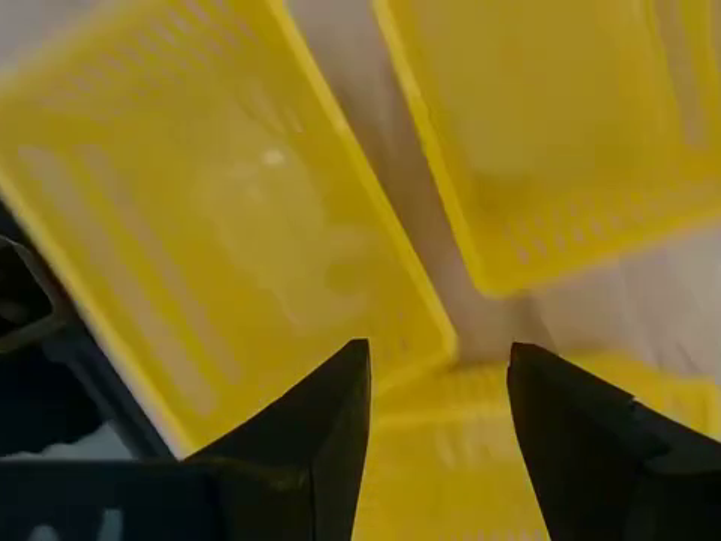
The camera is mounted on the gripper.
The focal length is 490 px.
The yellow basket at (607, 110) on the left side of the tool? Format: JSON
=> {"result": false}
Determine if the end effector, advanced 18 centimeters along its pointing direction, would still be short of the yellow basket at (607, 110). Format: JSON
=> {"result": false}
